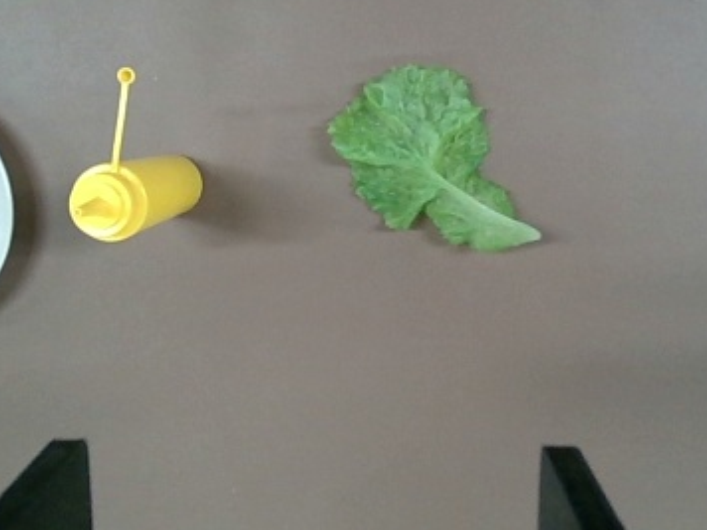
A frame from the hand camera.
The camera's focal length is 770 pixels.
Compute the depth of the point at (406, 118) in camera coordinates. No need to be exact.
57 cm

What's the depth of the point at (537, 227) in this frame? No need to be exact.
60 cm

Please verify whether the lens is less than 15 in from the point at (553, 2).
no

